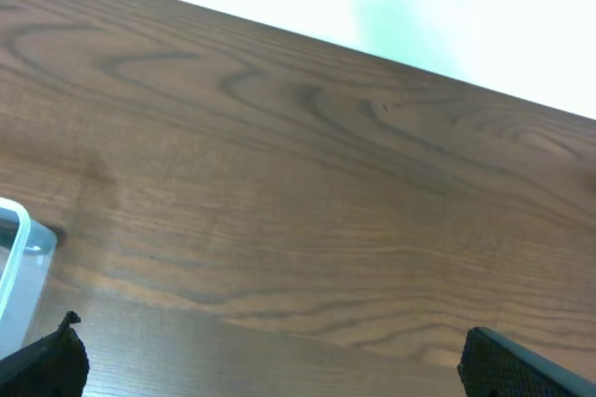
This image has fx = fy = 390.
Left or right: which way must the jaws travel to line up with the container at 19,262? left
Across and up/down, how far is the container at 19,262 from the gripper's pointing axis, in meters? left: 0.197m and down: 0.088m
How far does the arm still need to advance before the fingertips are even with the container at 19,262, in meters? 0.189m
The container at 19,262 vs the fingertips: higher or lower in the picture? higher
